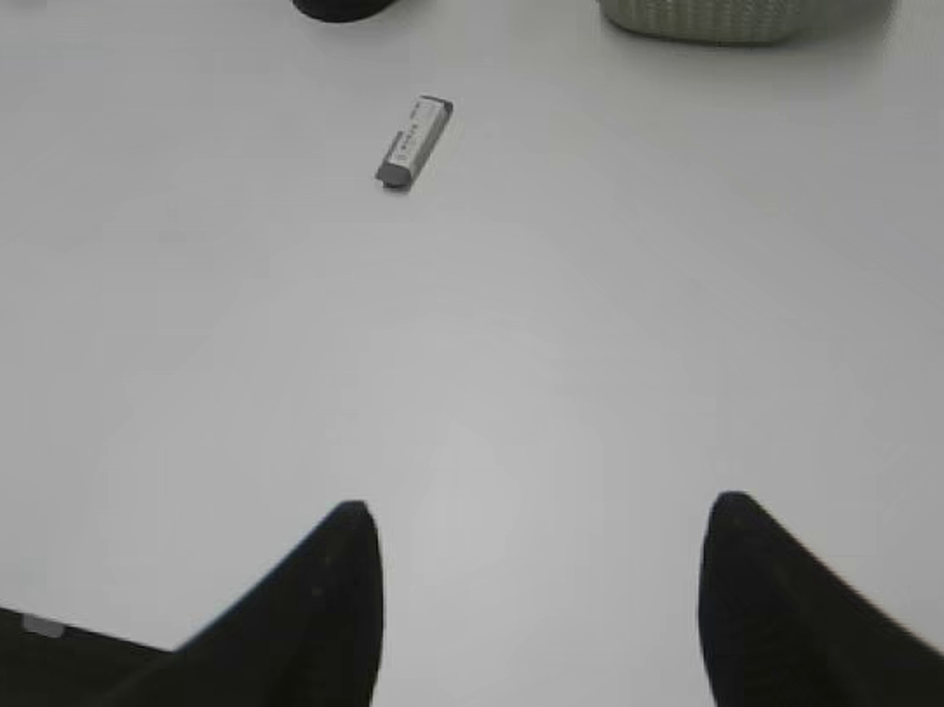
**Question:** What's the distance to the eraser from the camera position?
A. 45 centimeters B. 78 centimeters C. 26 centimeters
**Answer:** A

**Question:** If I want the fingers aimed exactly at the eraser, how do I shift them without going forward?
A. right by 6 centimeters; up by 0 centimeters B. left by 6 centimeters; up by 0 centimeters
**Answer:** B

